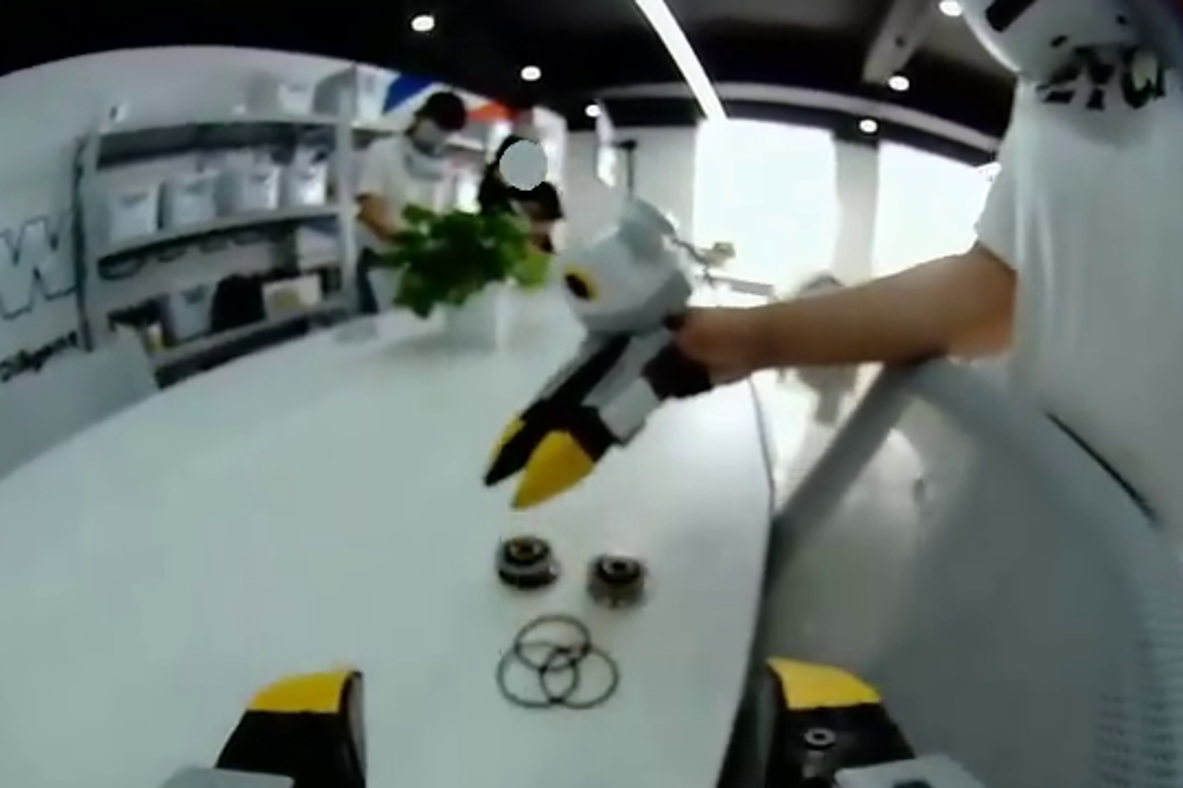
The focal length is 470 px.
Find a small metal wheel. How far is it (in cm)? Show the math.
Position in the image: (529, 565)
Edge pixels: (496, 563), (557, 563)
Apparent span = 557 - 496 = 61 px
Real span ≈ 4.1 cm
Depth = focal length · real span / apparent span = 470 · 4.1 / 61 = 31.6 cm
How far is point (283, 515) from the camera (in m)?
0.381
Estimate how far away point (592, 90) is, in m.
3.688
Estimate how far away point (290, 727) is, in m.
0.074
